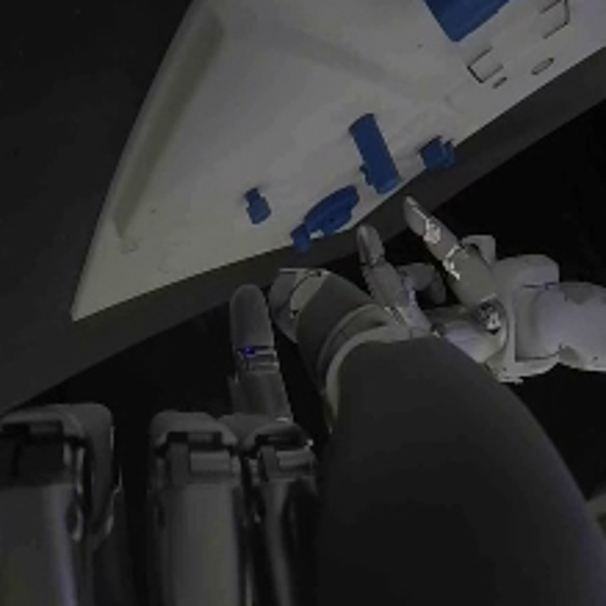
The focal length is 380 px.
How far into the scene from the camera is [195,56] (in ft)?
0.372

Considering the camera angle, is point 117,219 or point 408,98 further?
point 408,98

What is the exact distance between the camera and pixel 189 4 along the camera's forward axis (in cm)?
10.4

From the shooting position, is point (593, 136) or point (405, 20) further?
point (593, 136)

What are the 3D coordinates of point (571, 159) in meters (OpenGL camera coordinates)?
(0.886, 0.426, -1.040)

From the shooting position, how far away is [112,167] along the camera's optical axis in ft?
0.491

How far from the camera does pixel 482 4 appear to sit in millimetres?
112

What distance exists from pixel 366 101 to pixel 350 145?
0.051 m

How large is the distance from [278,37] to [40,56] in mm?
78

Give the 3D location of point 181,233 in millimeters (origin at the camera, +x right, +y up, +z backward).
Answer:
(-68, 32, -204)

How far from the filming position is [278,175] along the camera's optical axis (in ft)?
0.729

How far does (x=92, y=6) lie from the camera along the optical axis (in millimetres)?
85

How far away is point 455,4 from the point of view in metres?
0.114

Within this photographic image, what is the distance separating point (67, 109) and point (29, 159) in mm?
22

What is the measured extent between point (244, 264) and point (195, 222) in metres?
0.199

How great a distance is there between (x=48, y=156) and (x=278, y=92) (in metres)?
0.090

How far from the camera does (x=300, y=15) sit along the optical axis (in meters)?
0.129

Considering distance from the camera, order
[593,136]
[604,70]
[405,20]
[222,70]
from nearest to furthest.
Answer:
[222,70] → [405,20] → [604,70] → [593,136]

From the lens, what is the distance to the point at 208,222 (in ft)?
0.715

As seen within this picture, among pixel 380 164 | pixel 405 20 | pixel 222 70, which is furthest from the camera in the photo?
pixel 380 164

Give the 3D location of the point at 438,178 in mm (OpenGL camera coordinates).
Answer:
(195, 152, -522)

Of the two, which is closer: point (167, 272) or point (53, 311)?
point (53, 311)

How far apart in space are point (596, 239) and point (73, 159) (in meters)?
1.412
